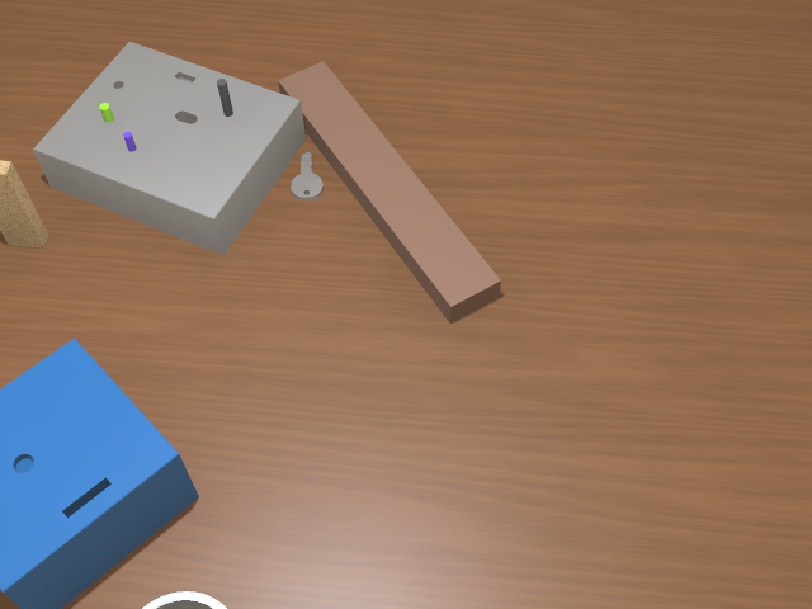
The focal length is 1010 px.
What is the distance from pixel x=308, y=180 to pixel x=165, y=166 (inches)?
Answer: ~3.6 inches.
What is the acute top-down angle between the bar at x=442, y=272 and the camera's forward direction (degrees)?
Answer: ~31 degrees.
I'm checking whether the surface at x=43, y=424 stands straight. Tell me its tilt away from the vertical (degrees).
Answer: ~90 degrees.
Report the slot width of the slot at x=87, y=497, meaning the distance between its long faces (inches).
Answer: ~0.2 inches.
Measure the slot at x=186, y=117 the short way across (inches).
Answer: ~0.3 inches.
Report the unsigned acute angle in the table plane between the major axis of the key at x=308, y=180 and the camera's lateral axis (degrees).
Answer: ~83 degrees.
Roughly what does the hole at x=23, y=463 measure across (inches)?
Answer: ~0.4 inches.
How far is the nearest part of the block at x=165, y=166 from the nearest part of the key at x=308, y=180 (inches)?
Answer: ~0.2 inches.
